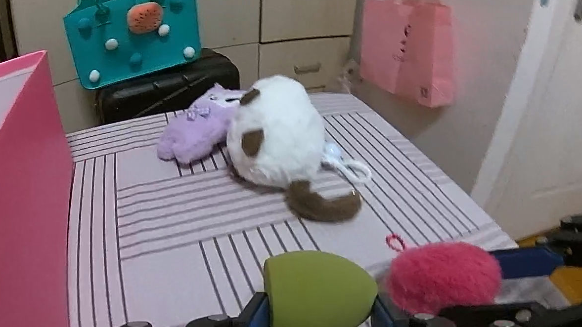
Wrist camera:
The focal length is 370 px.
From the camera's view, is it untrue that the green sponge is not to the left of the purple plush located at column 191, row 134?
no

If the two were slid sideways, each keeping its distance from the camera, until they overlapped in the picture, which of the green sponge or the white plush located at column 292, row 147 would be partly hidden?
the white plush

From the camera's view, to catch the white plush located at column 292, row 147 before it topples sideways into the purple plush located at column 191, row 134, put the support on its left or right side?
left

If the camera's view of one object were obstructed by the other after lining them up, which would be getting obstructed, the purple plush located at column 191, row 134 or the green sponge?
the purple plush

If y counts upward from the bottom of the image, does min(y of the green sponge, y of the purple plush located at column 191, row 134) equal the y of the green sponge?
yes

